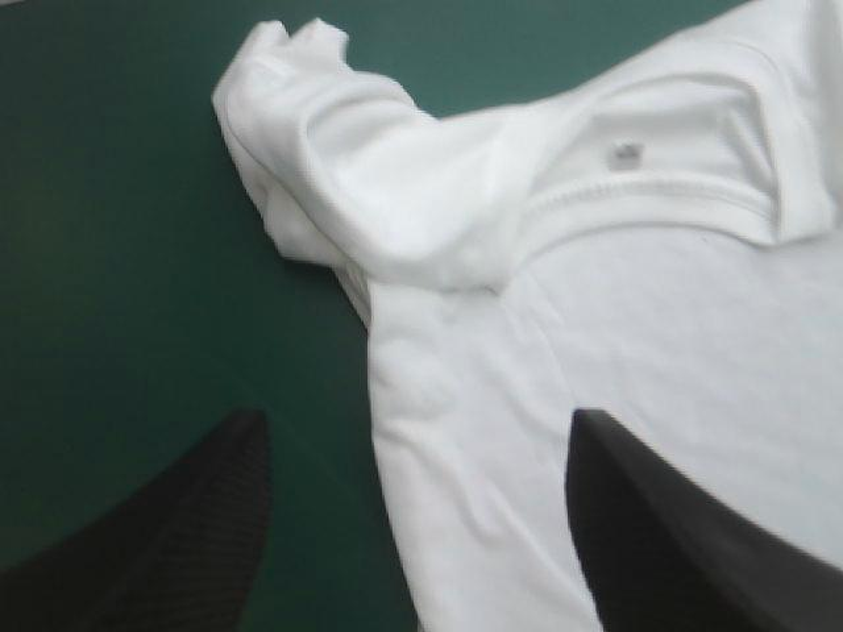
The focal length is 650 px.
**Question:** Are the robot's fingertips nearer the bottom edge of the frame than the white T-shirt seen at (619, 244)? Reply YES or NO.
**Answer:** YES

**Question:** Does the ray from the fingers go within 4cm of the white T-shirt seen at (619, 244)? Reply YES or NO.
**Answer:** NO

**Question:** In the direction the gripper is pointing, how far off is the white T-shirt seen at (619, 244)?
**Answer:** 0.19m

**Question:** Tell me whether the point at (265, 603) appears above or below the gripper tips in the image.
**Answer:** below

